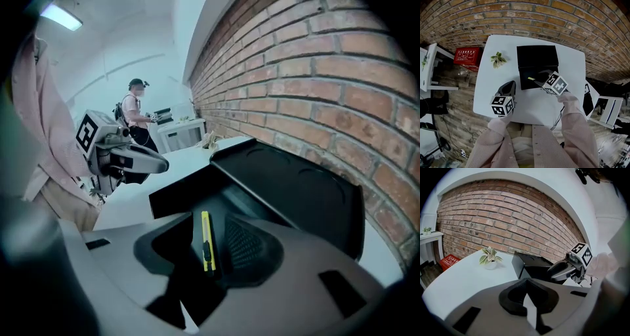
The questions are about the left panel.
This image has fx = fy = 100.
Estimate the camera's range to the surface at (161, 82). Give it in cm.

137.9 cm

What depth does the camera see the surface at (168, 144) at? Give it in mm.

1237 mm

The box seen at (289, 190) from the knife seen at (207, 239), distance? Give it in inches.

5.2 in

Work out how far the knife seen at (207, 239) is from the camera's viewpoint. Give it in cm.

12.3 cm

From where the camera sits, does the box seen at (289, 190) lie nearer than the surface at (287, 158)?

yes

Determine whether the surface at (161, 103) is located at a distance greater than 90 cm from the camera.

yes

